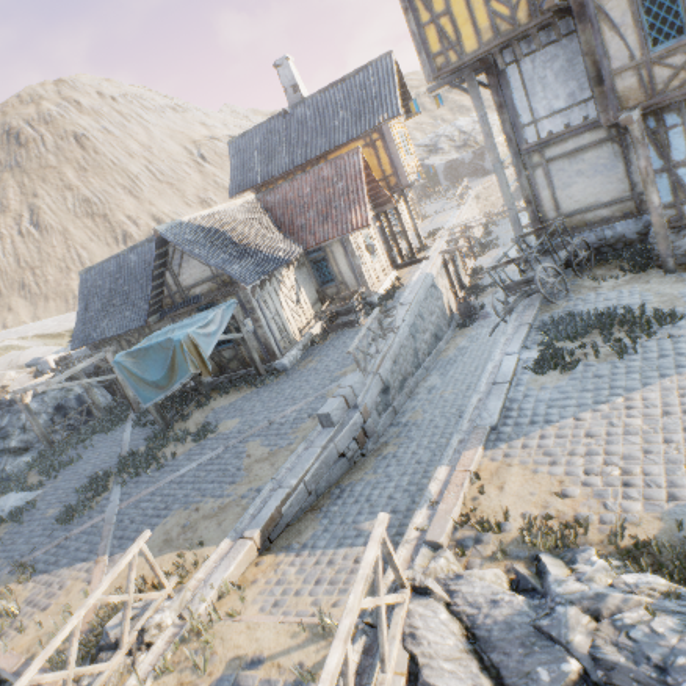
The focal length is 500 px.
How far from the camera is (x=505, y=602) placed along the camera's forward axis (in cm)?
598

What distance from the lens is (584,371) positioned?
10.5 m

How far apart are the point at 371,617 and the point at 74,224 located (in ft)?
271

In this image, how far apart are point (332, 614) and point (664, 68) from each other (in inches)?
518

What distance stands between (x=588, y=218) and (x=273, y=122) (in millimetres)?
17889

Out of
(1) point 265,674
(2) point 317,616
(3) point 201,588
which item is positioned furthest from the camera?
(3) point 201,588

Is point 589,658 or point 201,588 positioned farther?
point 201,588

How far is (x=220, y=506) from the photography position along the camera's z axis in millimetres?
10865

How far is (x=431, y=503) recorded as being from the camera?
27.5 feet

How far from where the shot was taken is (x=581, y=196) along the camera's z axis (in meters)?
15.8

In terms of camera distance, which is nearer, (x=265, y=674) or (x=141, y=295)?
(x=265, y=674)

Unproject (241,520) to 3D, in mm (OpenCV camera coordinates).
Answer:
(-2049, 3533, 9850)

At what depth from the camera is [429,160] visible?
58.4 meters

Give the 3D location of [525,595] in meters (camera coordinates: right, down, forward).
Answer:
(2.11, 2.97, 6.16)

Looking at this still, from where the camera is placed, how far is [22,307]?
65.2 meters

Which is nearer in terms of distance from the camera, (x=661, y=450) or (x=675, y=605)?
(x=675, y=605)

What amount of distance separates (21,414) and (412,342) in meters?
18.0

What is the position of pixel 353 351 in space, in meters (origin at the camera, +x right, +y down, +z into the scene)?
(0.21, 0.23, 13.87)

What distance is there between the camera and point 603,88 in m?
12.5

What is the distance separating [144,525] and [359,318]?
1146 cm

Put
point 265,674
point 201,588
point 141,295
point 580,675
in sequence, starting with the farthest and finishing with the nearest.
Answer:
point 141,295
point 201,588
point 265,674
point 580,675

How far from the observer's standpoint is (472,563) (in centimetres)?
699

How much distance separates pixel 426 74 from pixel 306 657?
15597 millimetres
